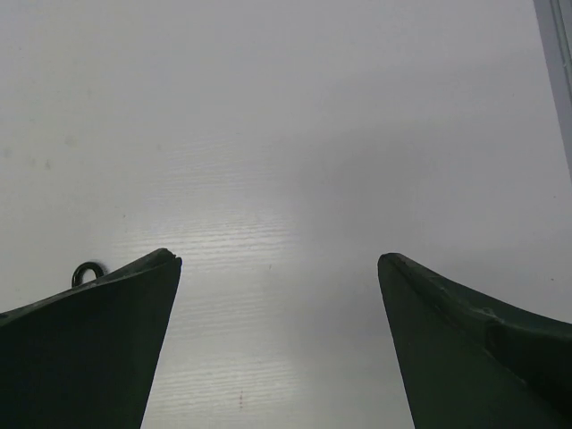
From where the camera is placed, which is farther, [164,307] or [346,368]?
[346,368]

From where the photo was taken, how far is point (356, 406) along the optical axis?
290 mm

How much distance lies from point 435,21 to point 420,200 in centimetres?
17.7

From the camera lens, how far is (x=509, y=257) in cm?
30.0

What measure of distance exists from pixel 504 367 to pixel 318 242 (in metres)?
0.246

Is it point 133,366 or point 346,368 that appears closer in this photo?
point 133,366

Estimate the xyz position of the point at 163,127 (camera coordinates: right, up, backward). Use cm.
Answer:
(-11.6, 8.1, -33.6)

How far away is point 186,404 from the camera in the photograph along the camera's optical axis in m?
0.299

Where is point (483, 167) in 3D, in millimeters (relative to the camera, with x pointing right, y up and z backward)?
(179, 40, -312)

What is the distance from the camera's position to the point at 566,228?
301mm

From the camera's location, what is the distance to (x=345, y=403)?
291 mm

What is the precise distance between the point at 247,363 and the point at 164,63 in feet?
0.966

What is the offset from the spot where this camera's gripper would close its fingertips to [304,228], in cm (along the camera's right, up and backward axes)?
(2.1, 0.4, -16.5)

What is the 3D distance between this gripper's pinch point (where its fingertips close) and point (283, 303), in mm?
168

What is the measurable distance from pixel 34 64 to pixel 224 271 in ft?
0.949

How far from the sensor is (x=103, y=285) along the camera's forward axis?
96mm

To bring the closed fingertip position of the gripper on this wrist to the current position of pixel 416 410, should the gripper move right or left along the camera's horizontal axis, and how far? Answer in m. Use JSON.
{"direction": "right", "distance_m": 0.044}

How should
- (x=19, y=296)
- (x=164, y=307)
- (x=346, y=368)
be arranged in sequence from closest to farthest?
1. (x=164, y=307)
2. (x=346, y=368)
3. (x=19, y=296)

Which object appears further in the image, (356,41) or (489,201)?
(356,41)

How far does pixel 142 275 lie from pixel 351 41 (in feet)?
1.025

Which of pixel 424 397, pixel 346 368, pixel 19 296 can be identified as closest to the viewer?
pixel 424 397

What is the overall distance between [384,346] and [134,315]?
0.804ft

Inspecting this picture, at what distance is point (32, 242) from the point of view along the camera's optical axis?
32.8 centimetres

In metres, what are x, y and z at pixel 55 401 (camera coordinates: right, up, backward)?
(-0.047, -0.039, -0.071)

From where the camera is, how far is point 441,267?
30.2 centimetres

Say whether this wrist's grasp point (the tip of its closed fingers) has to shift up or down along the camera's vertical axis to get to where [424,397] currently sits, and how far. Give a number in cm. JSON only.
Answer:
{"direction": "down", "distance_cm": 3.5}

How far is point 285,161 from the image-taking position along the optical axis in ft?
1.063
